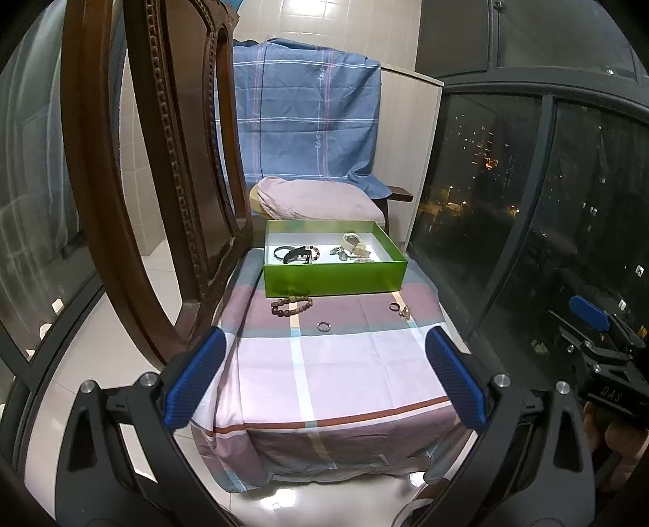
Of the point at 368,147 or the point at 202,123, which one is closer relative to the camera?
the point at 202,123

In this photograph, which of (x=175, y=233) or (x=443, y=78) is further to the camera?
(x=443, y=78)

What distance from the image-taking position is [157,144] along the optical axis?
201 mm

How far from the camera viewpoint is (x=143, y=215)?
1082 millimetres

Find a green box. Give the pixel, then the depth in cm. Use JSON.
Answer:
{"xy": [333, 276], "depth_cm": 45.3}

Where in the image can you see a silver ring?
[323,325]

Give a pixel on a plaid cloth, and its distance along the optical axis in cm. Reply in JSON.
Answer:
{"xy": [337, 377], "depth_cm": 31.9}

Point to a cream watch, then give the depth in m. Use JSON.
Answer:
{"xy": [356, 243], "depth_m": 0.612}

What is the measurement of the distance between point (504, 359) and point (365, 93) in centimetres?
135.4

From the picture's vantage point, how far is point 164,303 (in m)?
0.94

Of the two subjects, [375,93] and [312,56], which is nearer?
[312,56]

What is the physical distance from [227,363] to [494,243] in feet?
3.33

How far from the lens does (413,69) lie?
1311mm

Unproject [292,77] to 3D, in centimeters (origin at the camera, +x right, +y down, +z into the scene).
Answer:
(-15.5, -87.2, 96.8)

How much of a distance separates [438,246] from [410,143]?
59.6cm

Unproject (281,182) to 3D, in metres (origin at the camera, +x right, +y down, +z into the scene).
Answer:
(-0.151, -0.266, 0.849)

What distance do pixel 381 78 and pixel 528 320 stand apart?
1284 mm

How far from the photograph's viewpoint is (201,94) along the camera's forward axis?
28.0cm

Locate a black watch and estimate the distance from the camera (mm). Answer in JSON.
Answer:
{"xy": [294, 255], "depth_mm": 557}

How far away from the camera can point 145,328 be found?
16.6cm

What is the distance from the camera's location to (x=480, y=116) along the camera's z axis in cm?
85.3

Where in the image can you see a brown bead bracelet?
(291,304)

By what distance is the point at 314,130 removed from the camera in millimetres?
1121
